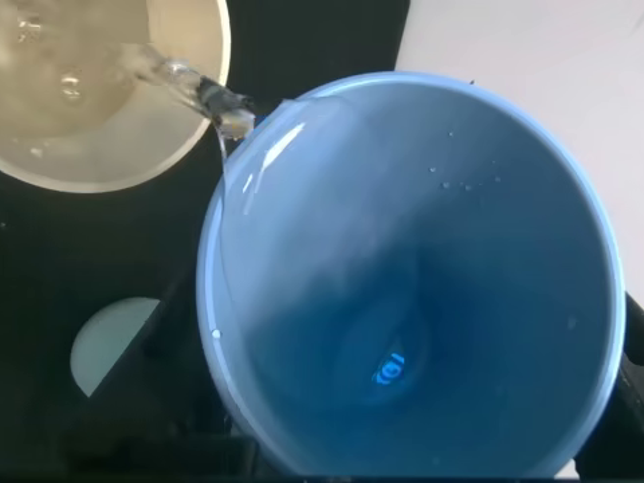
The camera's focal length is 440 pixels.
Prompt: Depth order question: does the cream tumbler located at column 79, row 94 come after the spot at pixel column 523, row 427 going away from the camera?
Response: Yes.

